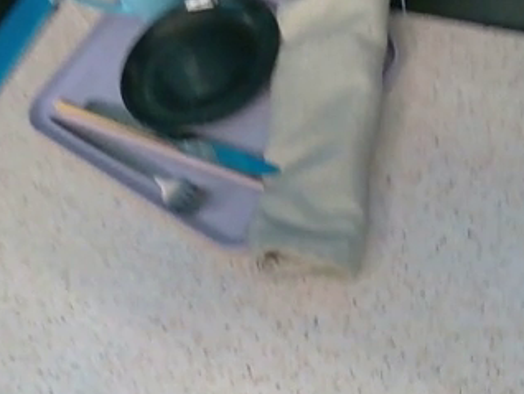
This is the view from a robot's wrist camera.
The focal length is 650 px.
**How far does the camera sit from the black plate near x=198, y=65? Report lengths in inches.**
22.6 in

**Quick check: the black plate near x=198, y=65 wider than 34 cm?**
no

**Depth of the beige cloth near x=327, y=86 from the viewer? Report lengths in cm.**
49.1 cm

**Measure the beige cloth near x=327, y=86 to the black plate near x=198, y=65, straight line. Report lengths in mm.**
138 mm

